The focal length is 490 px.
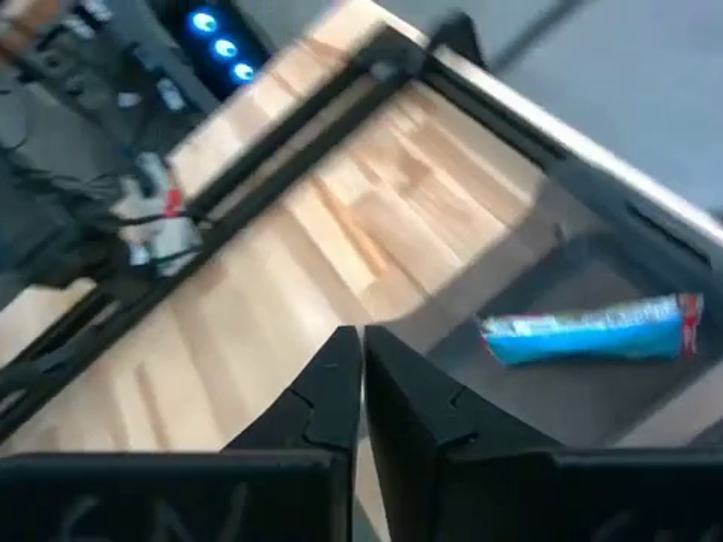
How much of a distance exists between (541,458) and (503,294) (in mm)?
349

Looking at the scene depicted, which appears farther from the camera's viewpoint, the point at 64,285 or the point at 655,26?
the point at 655,26

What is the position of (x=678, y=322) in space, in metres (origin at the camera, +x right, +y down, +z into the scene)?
(0.187, 0.031, 0.304)

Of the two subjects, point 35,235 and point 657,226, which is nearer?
point 657,226

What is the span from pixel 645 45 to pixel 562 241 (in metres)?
1.313

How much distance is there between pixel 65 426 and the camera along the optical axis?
502 mm

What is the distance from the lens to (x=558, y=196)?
0.340m

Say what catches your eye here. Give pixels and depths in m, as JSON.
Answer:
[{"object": "blue bar", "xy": [592, 330], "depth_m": 0.317}]

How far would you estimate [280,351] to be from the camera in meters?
0.437

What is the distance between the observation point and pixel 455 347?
1.234ft

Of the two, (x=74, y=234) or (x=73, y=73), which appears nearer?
(x=74, y=234)

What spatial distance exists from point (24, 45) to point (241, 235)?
102.5cm

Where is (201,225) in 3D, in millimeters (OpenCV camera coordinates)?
(-173, -50, 516)

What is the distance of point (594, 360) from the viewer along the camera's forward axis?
0.337 metres

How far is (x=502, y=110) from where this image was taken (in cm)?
42.8

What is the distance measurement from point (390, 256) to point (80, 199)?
11.59 inches

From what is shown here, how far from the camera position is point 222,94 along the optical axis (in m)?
1.772

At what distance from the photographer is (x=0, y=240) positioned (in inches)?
15.52
